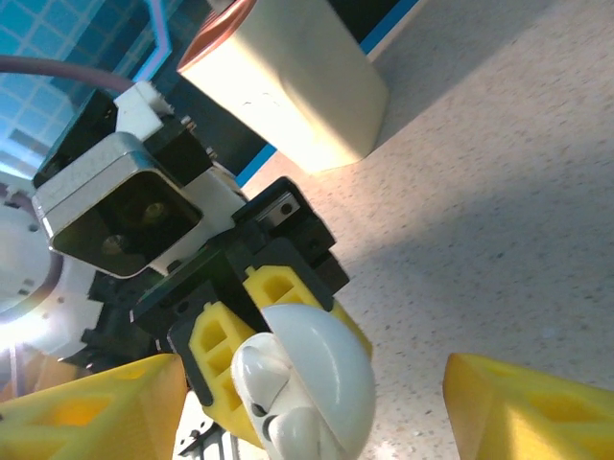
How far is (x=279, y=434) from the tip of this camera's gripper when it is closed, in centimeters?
2.2

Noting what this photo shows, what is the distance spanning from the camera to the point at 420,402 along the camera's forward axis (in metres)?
0.266

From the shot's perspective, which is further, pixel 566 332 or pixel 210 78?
pixel 210 78

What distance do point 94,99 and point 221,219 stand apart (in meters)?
0.098

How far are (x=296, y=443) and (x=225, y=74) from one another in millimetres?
352

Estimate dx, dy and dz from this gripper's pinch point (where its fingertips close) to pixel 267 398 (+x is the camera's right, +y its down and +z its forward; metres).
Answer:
(-0.013, 0.013, 0.014)

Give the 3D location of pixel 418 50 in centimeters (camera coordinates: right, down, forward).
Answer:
(14.1, -23.4, 47.5)

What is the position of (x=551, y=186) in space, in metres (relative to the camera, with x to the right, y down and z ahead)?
(0.180, -0.035, 0.277)

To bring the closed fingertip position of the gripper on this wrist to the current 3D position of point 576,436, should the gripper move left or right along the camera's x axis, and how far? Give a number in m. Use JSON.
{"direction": "right", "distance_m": 0.039}

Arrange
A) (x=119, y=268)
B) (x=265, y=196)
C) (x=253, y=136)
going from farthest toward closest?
(x=253, y=136), (x=265, y=196), (x=119, y=268)

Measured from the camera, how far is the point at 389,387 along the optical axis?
0.942 ft

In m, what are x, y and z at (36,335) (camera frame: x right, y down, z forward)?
(-0.246, 0.093, 0.336)

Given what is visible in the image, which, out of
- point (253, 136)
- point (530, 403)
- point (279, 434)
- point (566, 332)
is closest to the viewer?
point (530, 403)

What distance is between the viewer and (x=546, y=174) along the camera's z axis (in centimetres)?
28.3

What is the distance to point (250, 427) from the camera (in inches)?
4.88

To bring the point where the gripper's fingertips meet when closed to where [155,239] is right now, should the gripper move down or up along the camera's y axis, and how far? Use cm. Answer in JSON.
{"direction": "up", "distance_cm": 3.3}

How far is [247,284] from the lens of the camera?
0.498 ft

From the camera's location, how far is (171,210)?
136 mm

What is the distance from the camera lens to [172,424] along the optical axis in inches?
3.41

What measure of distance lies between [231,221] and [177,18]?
18.58 inches

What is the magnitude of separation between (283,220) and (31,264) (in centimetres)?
17.7

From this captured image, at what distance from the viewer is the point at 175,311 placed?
15.9cm

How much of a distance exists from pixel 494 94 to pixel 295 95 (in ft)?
0.630

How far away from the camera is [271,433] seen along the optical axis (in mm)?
102

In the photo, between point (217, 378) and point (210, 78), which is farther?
point (210, 78)

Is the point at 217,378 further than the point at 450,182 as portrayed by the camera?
No
